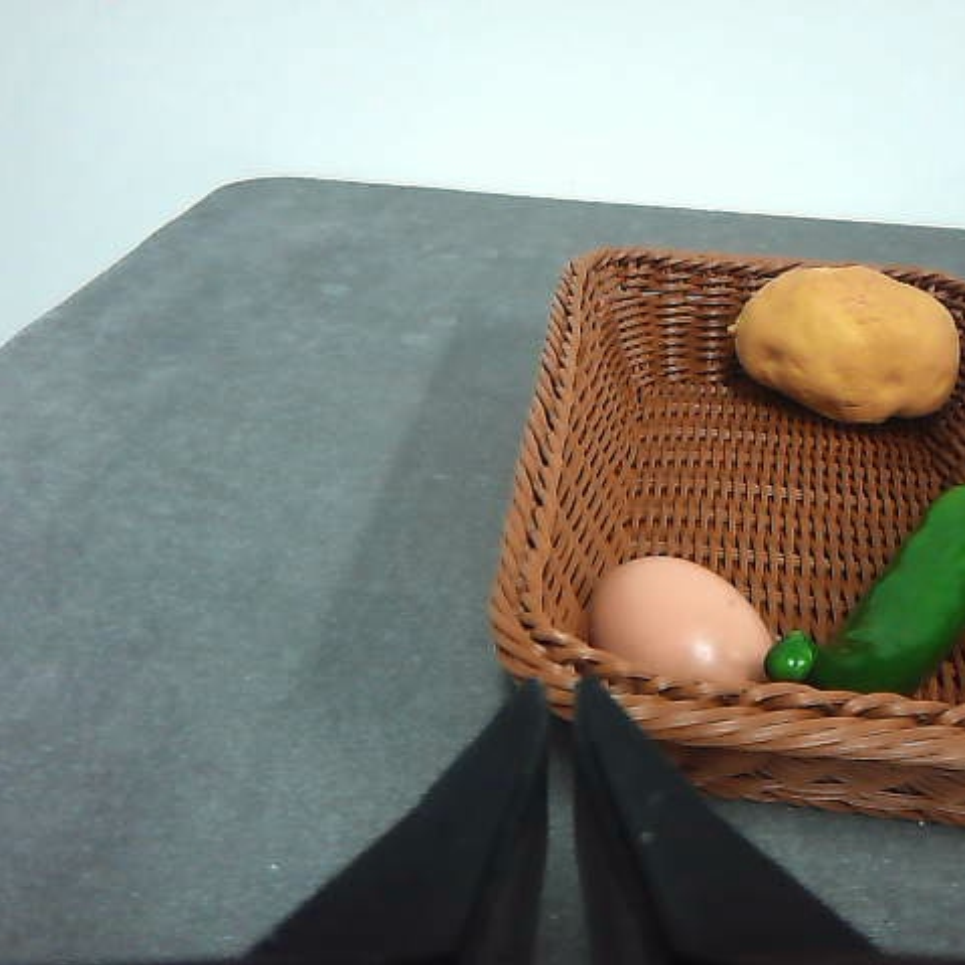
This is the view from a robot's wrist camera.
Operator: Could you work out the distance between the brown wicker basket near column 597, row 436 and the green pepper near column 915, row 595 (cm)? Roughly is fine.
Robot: 12 cm.
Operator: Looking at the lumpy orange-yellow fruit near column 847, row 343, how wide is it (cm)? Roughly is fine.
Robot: 6 cm.
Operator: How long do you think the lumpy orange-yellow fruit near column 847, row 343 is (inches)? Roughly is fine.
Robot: 4 in.
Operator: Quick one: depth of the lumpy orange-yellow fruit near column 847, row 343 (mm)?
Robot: 372 mm.
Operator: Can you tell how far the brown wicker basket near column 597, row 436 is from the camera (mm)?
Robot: 335 mm.
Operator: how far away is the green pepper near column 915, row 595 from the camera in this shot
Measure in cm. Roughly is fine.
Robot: 27 cm.
